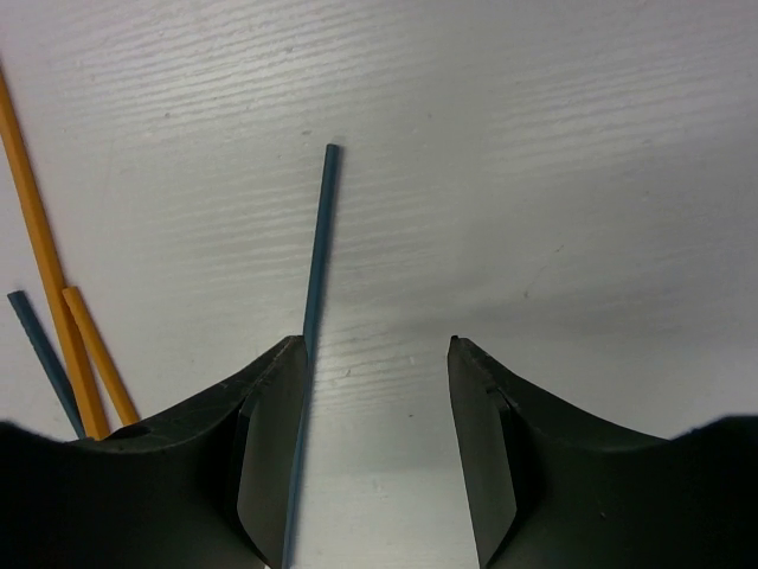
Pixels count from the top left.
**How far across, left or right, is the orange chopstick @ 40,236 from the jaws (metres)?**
Centering the tool tip on the orange chopstick @ 40,236 calls for a sideways translation of 0.13 m left.

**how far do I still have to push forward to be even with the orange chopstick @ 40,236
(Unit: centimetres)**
Moving straight along its axis, the tool tip reaches the level of the orange chopstick @ 40,236 after 4 cm.

